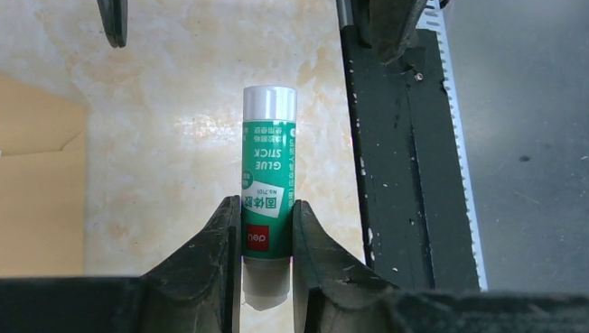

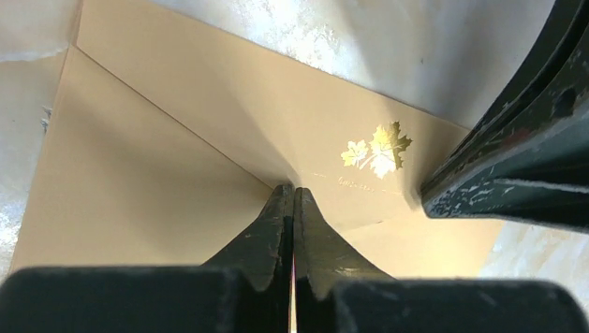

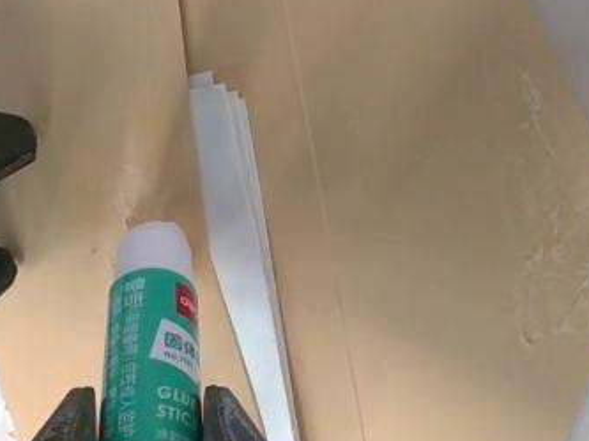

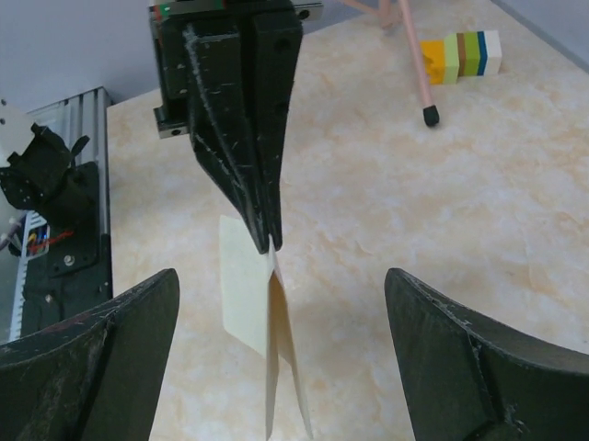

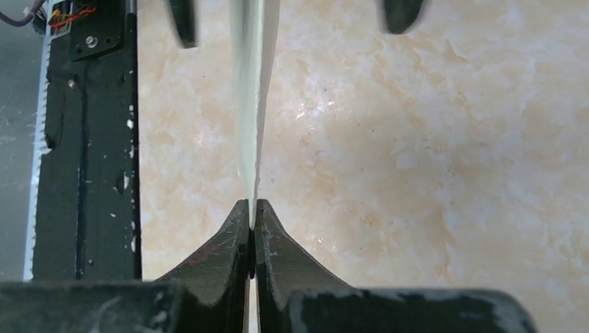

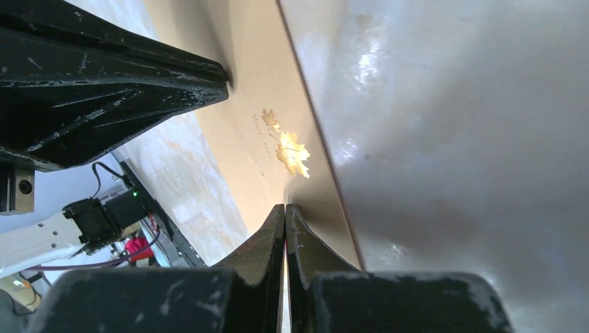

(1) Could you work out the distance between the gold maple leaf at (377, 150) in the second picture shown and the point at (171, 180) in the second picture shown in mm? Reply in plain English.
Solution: The distance of the gold maple leaf at (377, 150) in the second picture shown from the point at (171, 180) in the second picture shown is about 81 mm.
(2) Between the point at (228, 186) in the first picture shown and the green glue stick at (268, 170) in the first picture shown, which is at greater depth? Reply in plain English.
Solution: Seen from the camera, of the point at (228, 186) in the first picture shown and the green glue stick at (268, 170) in the first picture shown the further one is the point at (228, 186) in the first picture shown.
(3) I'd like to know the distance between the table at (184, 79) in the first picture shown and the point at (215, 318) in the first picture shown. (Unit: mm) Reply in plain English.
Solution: distance from the table at (184, 79) in the first picture shown to the point at (215, 318) in the first picture shown is roughly 273 mm
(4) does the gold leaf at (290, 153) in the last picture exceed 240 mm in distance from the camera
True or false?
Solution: false
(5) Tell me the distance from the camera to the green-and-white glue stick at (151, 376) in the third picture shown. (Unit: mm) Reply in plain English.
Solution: The depth of the green-and-white glue stick at (151, 376) in the third picture shown is 135 mm.
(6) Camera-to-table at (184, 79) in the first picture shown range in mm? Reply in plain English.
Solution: The distance from the camera to the table at (184, 79) in the first picture shown is 320 mm.
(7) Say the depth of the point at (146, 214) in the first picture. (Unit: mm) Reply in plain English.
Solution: The point at (146, 214) in the first picture has a depth from the camera of 289 mm.
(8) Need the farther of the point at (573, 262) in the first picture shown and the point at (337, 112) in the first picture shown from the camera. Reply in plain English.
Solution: Between the point at (573, 262) in the first picture shown and the point at (337, 112) in the first picture shown, the object deeper in the scene is the point at (573, 262) in the first picture shown.
